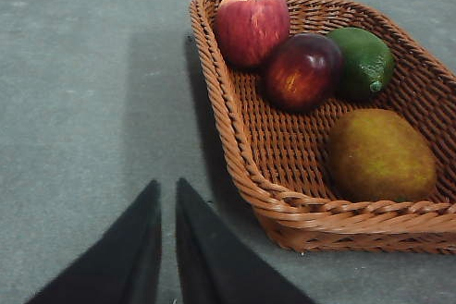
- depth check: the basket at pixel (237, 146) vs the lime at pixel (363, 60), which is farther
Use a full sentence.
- Ranking the basket at pixel (237, 146) and the lime at pixel (363, 60) by depth, the farther comes out as the lime.
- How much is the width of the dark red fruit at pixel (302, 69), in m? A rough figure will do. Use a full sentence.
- A grasp on the dark red fruit at pixel (302, 69) requires a jaw opening of about 0.06 m.
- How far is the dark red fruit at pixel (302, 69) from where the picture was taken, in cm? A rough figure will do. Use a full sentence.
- Seen from the camera, the dark red fruit at pixel (302, 69) lies at a depth of 32 cm.
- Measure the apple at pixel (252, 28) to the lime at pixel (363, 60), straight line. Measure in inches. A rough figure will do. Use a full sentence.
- Measured point to point, the apple at pixel (252, 28) and the lime at pixel (363, 60) are 4 in apart.
